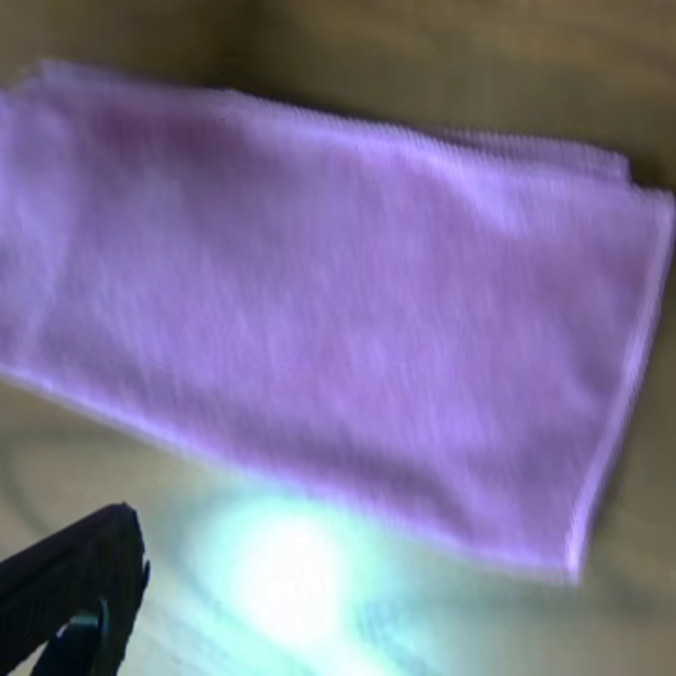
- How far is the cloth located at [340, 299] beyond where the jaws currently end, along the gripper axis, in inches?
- 6.1 inches
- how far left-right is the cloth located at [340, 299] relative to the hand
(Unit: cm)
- 2.8 centimeters to the left
